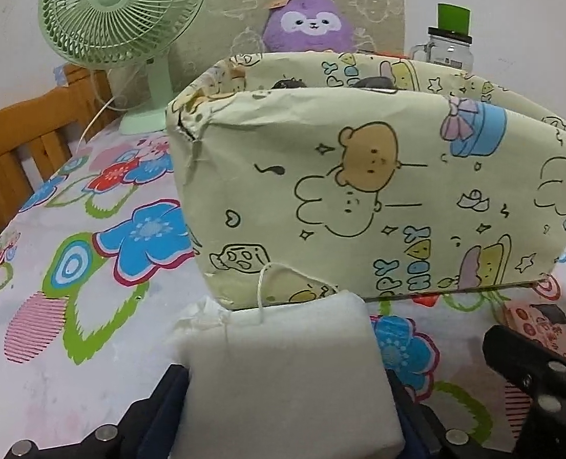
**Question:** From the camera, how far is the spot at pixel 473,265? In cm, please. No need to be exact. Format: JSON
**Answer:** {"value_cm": 13}

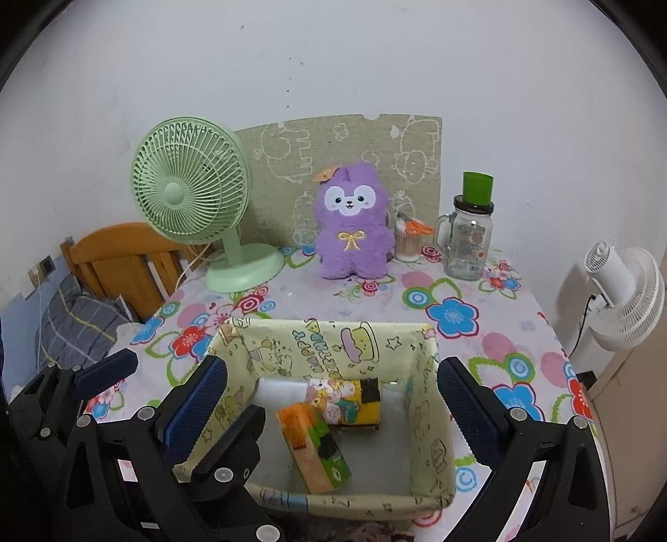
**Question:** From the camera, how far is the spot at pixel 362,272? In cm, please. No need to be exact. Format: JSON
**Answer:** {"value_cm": 44}

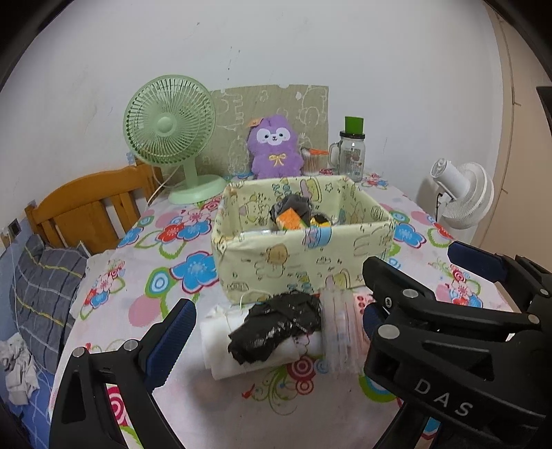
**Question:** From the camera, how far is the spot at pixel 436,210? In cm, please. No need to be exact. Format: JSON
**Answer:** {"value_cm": 64}

